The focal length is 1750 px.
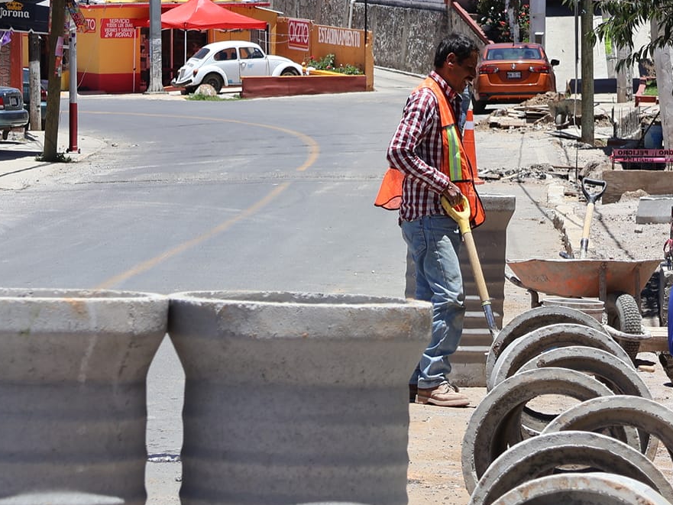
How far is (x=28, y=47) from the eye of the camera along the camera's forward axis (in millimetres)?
41541

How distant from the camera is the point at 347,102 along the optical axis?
2003 inches

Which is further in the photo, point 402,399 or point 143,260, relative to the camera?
point 143,260

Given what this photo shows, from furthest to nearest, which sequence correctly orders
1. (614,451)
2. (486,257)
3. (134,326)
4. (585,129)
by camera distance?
(585,129) > (486,257) > (614,451) > (134,326)

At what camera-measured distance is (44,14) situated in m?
35.4

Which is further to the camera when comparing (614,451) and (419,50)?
(419,50)

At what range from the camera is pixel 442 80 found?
31.5 feet

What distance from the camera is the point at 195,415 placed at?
4.91 m

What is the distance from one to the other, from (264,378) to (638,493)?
3.69ft

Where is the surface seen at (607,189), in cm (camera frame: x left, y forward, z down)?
(-407, 2610, -95)

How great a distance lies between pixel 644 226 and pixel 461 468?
13512 mm

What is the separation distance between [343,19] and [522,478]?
62214 mm

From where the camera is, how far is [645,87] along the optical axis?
45119mm

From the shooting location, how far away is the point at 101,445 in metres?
4.70

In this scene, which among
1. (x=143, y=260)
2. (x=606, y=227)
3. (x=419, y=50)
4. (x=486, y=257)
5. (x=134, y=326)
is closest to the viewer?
(x=134, y=326)

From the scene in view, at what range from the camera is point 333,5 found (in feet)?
226

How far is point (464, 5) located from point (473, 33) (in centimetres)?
423

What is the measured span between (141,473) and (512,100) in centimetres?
4269

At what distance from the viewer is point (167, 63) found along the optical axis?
61.8 m

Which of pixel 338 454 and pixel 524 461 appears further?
pixel 524 461

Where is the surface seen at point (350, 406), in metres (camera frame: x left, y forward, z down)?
(-0.04, 4.78, 0.42)

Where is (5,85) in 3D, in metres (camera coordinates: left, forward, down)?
(9.81, 52.33, -4.96)

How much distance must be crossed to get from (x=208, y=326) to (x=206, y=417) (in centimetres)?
26
